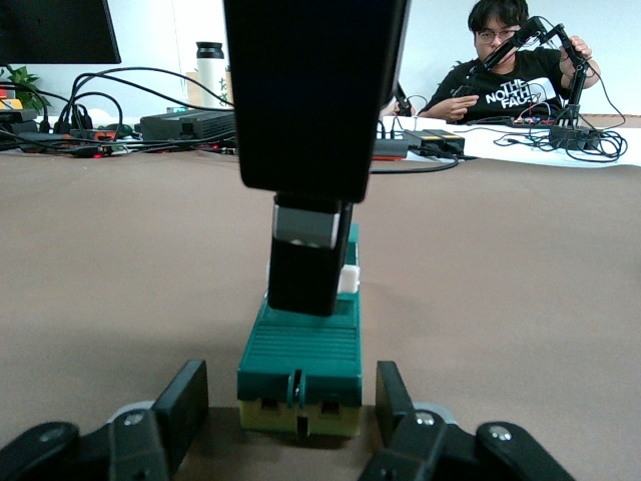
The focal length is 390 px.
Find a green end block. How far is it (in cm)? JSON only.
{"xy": [301, 366], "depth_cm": 13.6}
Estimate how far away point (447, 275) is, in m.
0.259
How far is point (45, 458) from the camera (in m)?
0.093
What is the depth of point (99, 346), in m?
0.188
